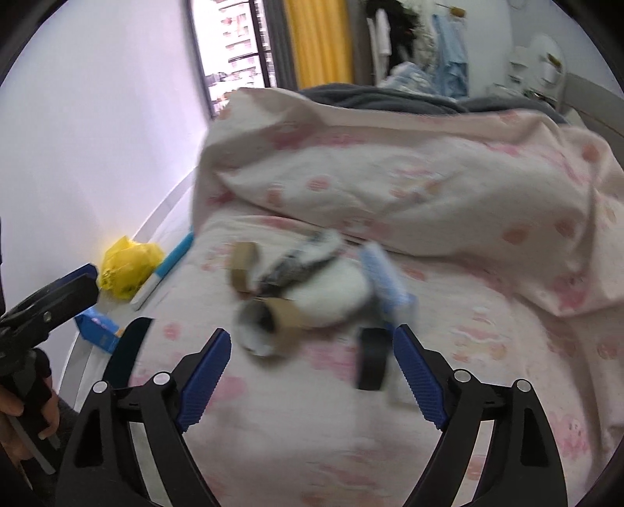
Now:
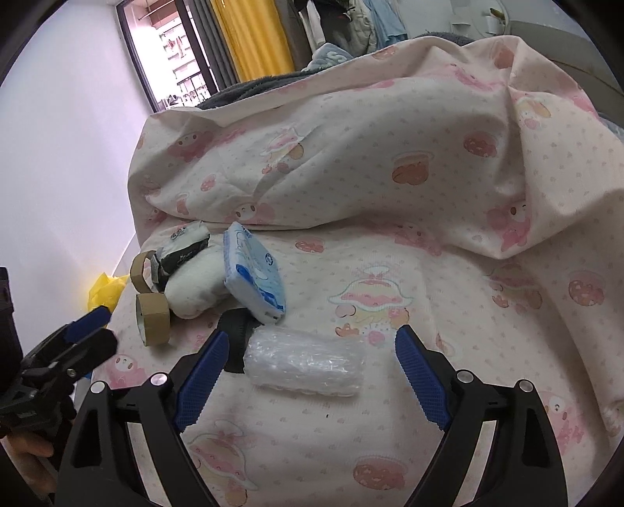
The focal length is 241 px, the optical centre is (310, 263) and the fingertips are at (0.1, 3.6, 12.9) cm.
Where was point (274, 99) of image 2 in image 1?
[405, 122]
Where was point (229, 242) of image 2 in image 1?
[378, 262]
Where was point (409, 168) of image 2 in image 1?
[516, 231]
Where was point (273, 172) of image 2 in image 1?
[407, 199]
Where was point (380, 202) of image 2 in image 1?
[483, 250]
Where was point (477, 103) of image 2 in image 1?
[574, 197]
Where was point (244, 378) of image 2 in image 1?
[378, 395]
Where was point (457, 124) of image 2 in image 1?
[558, 209]
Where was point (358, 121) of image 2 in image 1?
[493, 181]
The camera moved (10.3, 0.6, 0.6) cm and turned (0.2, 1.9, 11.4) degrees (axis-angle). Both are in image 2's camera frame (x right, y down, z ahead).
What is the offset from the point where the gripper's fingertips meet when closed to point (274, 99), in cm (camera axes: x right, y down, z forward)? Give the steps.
In image 1: (405, 122)
Lens distortion: too large to triangulate
Depth ~ 20.9 cm
Right of the camera ~ -3.8 cm
Down from the camera ~ -17.3 cm
From the fingertips = (right, down, depth) - fingertips = (-3.8, -17.3, 20.9) - (0.1, 3.6, 12.9) = (-3.9, -20.9, 8.0) cm
If I closed now, would that point be between the fingertips? no
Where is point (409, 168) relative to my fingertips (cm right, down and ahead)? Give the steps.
In image 1: (516, 231)
Lens distortion: too large to triangulate
Depth ~ 16.2 cm
Right of the camera ~ 7.5 cm
Down from the camera ~ -7.2 cm
From the fingertips = (right, down, depth) - fingertips = (7.5, -7.2, 16.2) - (0.1, 3.6, 12.9) = (7.4, -10.8, 3.3) cm
If I closed now, would that point be between the fingertips? no
